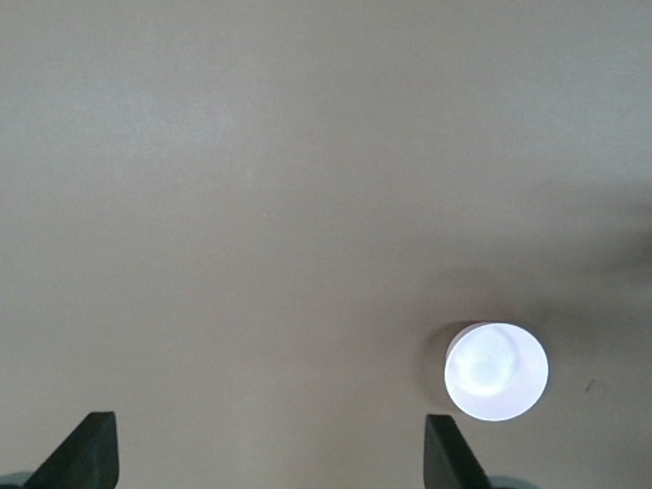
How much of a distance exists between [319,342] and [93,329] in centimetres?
28.3

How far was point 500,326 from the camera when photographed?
61.8cm

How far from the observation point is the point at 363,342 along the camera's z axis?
64.2 centimetres

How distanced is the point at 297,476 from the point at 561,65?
0.588 metres

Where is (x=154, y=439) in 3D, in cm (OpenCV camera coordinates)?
(-22.1, 25.1, 65.6)

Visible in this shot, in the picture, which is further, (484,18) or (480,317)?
(480,317)

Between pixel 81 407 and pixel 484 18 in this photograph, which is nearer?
pixel 484 18

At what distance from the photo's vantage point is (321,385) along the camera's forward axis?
648mm

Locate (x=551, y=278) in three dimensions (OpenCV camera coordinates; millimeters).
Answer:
(269, 40, 633)

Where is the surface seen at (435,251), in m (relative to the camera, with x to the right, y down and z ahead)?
(0.130, 0.008, 0.628)

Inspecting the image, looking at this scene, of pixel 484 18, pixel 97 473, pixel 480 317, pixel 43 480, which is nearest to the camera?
pixel 43 480

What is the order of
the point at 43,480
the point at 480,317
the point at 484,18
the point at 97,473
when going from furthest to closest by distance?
the point at 480,317, the point at 484,18, the point at 97,473, the point at 43,480

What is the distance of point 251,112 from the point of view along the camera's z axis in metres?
0.606

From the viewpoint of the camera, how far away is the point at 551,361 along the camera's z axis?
25.42 inches

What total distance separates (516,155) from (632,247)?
0.177 meters

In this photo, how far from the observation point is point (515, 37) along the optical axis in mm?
597

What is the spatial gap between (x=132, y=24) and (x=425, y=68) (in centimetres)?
34.0

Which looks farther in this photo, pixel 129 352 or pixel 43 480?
pixel 129 352

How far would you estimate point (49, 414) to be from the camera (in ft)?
2.138

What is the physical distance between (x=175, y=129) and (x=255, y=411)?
359 millimetres

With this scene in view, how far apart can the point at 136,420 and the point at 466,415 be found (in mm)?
417

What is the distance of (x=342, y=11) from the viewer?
592 millimetres

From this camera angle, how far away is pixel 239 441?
25.86 inches
